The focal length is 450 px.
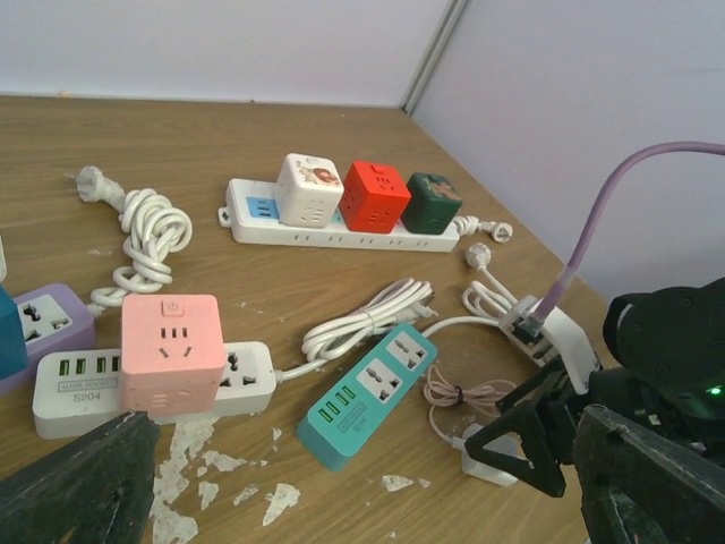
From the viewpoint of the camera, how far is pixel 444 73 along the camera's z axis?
0.892 m

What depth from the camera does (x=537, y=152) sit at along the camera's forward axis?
2.572ft

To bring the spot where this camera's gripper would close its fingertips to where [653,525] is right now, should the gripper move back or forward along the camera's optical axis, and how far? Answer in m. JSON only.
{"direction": "back", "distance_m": 0.019}

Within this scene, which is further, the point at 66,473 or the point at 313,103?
the point at 313,103

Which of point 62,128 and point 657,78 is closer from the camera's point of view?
point 62,128

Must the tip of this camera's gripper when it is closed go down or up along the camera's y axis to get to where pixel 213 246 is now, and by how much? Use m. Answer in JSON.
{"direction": "up", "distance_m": 0.066}

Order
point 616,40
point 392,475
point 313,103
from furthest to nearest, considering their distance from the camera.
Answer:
point 313,103 → point 616,40 → point 392,475

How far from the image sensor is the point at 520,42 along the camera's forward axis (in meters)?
0.767

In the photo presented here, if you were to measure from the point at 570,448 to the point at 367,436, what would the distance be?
0.481ft

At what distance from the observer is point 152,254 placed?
1.251 feet

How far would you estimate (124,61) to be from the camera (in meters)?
0.568

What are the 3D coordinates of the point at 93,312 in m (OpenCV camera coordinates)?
(-0.209, 0.028, 0.345)

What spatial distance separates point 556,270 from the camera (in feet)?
2.323

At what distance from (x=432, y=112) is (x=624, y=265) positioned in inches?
18.97

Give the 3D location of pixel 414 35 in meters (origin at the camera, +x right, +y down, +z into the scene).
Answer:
(0.101, -0.455, 0.833)

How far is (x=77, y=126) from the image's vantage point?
1.661 feet

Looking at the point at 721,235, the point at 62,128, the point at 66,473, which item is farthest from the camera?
the point at 721,235

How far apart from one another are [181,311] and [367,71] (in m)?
0.693

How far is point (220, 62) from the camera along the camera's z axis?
647 mm

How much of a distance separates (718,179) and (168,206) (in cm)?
70.8

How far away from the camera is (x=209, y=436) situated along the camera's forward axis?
33.2cm

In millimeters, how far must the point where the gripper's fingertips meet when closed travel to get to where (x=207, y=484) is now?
266

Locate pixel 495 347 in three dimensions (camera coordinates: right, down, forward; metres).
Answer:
(0.160, 0.084, 0.526)

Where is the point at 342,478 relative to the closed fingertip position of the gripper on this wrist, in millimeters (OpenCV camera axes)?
(-15, 126, 255)

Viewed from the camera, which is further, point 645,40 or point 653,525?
point 645,40

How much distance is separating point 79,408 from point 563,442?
32.5cm

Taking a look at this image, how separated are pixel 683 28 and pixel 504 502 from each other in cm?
65.8
